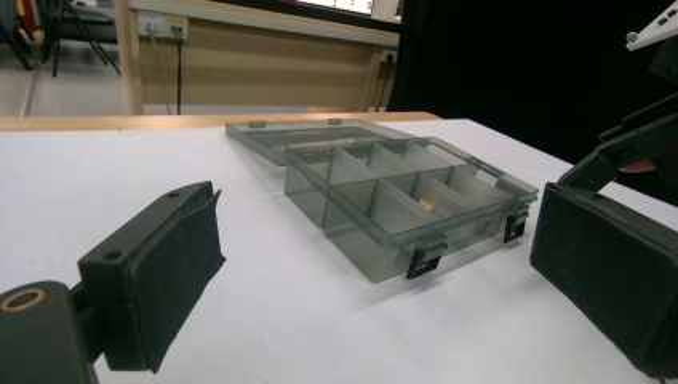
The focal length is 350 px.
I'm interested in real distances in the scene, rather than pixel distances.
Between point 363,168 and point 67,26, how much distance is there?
11.351 feet

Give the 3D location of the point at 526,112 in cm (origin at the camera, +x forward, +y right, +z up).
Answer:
(101.7, 55.3, 23.4)

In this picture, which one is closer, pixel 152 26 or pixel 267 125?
pixel 267 125

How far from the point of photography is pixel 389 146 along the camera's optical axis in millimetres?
356

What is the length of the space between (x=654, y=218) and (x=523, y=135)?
26.30 inches

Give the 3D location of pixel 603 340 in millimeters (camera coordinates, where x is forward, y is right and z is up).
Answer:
(224, 172, -96)

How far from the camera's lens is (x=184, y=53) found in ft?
4.50

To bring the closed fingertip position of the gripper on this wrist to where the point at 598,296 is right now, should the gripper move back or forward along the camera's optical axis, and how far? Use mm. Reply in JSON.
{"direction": "back", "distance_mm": 38}

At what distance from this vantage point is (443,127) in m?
0.61

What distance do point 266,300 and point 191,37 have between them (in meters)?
1.44

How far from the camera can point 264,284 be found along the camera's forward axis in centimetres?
21.0

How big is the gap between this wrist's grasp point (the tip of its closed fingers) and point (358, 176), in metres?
0.18

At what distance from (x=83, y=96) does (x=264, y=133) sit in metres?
2.41

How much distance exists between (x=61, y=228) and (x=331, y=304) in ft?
0.58

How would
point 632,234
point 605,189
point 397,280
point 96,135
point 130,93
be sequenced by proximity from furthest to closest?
point 130,93 > point 605,189 > point 96,135 > point 397,280 > point 632,234

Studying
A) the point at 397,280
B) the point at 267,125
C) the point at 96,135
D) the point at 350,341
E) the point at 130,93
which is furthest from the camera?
the point at 130,93

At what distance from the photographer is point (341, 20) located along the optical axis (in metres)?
1.55

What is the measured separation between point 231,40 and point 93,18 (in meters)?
2.04

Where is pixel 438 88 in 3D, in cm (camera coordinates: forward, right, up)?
(136.5, 39.3, 40.7)

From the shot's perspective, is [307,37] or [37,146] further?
[307,37]

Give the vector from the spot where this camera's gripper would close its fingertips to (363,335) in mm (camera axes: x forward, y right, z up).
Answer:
(78, 4, -71)

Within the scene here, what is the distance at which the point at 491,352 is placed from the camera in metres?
0.20

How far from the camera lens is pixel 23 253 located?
7.62 inches

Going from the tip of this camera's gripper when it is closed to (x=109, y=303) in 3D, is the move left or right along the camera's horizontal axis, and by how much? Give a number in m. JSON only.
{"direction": "left", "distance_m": 0.051}

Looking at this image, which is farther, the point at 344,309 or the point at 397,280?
the point at 397,280

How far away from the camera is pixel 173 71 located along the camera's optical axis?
1.38 metres

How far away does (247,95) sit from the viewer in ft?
5.10
